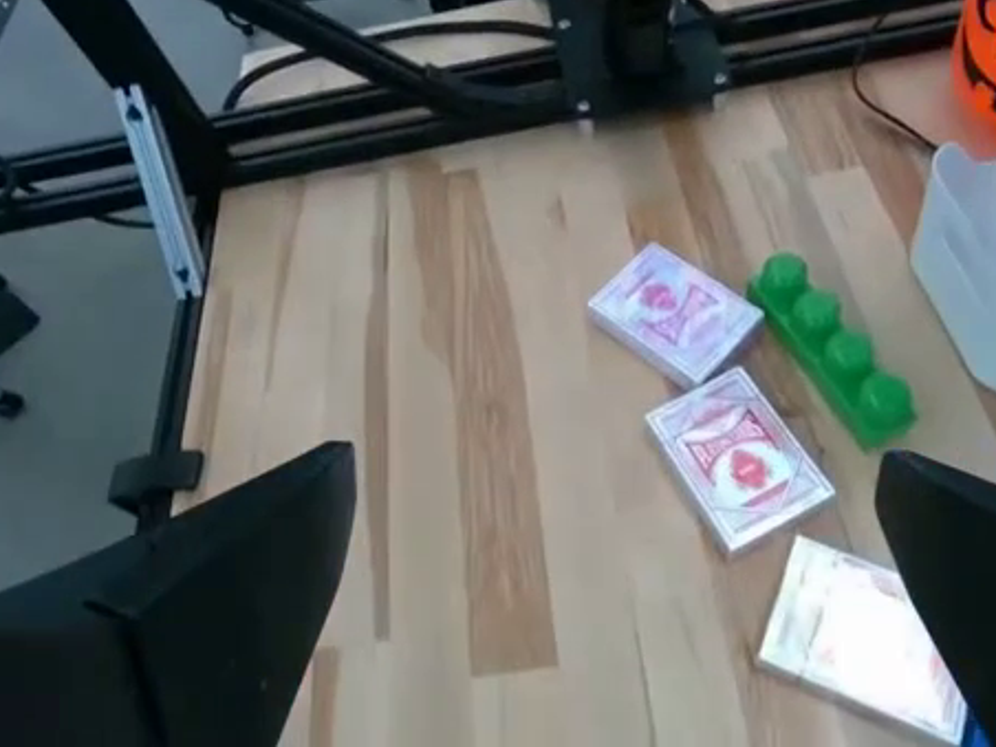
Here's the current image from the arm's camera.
(1) Guess how far the green brick at pixel column 836, row 351 is from the lens.
1) 15.9 in
2) 27.1 in
Solution: 1
(2) Guess how far the cards at pixel column 739, row 461 is from the lens.
1) 9.2 in
2) 15.5 in
Solution: 2
(3) What is the lateral distance, with direction, from the gripper tips to the green brick at pixel column 836, row 351?
1) right by 5.8 in
2) left by 5.8 in
Solution: 1
(4) Relative to the gripper, is the cards at pixel column 739, row 461 on the left?
1) Yes
2) No
Solution: 2
